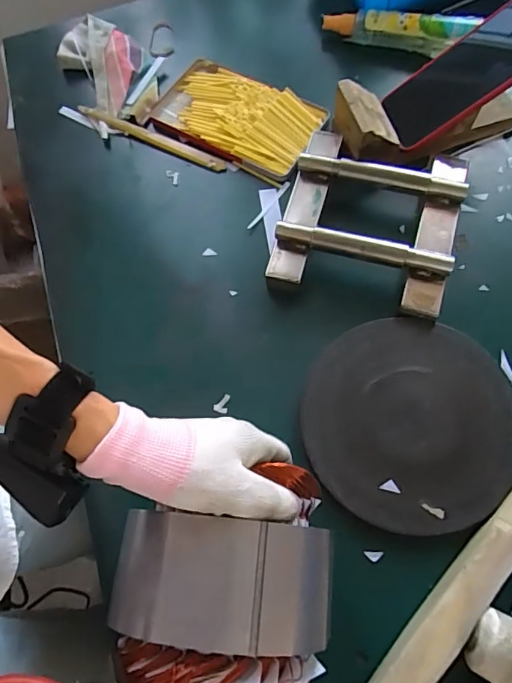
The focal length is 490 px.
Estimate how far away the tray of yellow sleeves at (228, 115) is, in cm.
60.1
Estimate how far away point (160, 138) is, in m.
0.60
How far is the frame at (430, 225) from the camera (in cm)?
51.4
